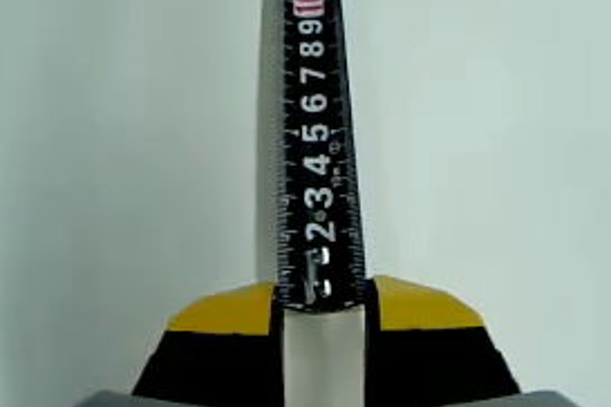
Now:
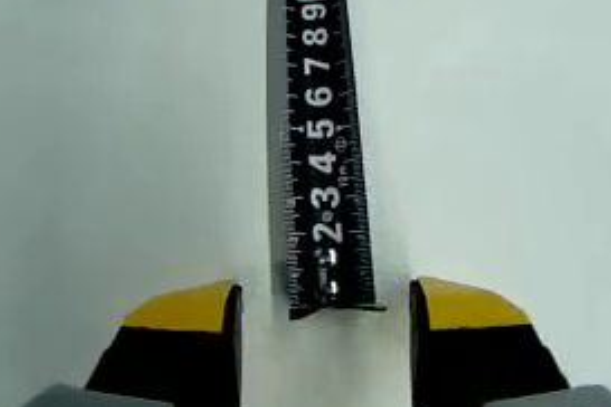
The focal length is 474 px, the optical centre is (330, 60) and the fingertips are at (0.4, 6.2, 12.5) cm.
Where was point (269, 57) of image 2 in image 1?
[265, 65]
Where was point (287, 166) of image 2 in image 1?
[281, 167]
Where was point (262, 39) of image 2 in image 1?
[258, 49]
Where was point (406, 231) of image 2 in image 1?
[400, 234]
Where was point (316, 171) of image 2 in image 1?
[310, 172]
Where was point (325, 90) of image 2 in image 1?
[320, 97]
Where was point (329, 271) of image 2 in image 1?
[319, 269]
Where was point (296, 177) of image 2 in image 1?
[290, 178]
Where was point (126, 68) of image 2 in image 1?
[141, 99]
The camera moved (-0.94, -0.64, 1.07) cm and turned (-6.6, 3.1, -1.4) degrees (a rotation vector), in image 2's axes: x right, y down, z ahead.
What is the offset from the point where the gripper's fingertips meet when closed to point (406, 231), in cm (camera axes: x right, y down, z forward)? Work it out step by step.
Same point in image 1: (400, 234)
Lens distortion: too large to triangulate
Depth by eye: about 13.6 cm
Right of the camera: about 2.3 cm
Down from the camera: about 5.2 cm
Offset = (right, down, depth) - fingertips = (2.3, 5.2, 13.6) - (0.4, 6.2, 12.5) = (1.9, -1.0, 1.1) cm
Between the fingers? maybe
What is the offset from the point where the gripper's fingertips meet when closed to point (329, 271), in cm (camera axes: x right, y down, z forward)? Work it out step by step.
Same point in image 1: (319, 269)
Lens distortion: too large to triangulate
Depth by eye: about 11.8 cm
Right of the camera: about 0.0 cm
Down from the camera: about 5.6 cm
Offset = (right, down, depth) - fingertips = (0.0, 5.6, 11.8) - (0.4, 6.2, 12.5) = (-0.4, -0.6, -0.7) cm
Between the fingers? yes
